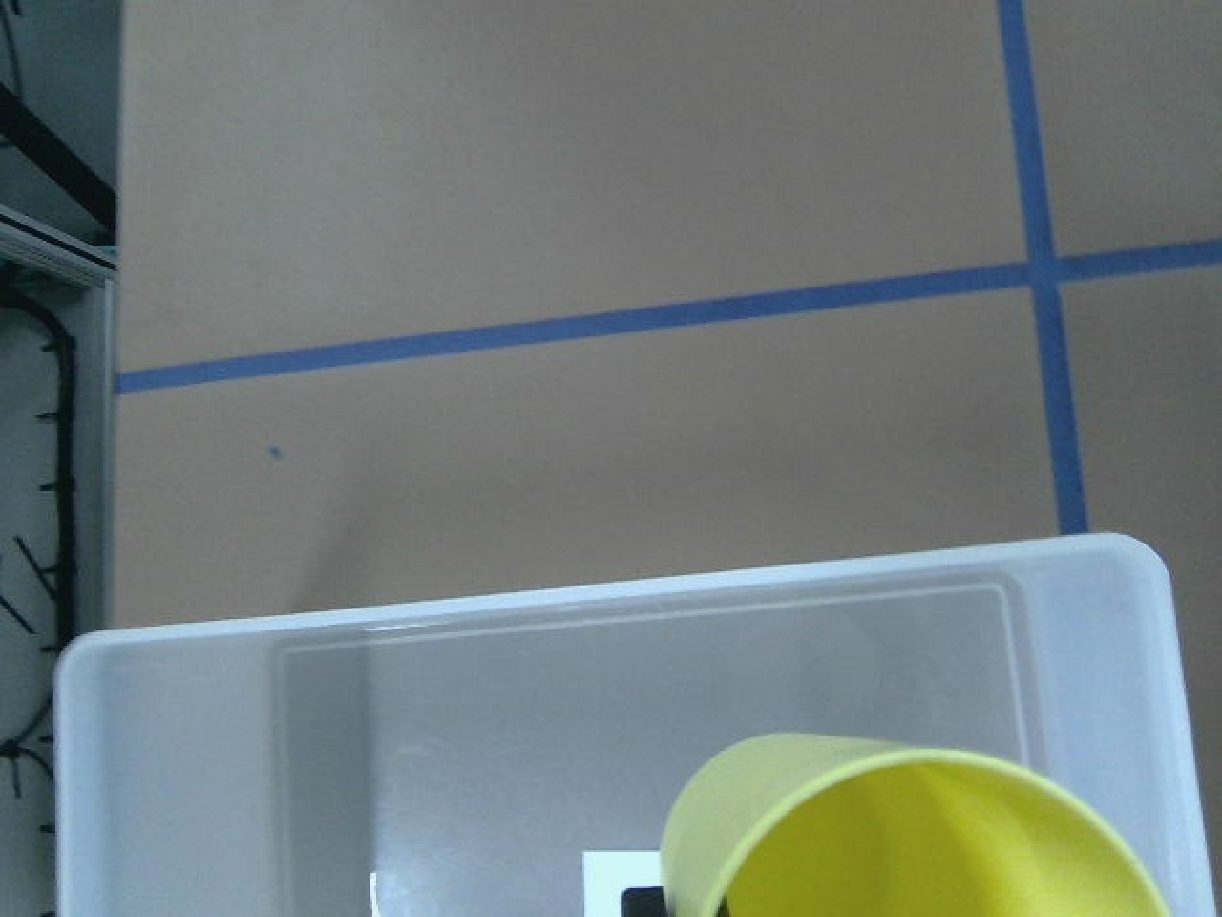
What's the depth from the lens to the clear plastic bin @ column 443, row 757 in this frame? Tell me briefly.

It's roughly 359 millimetres from the lens.

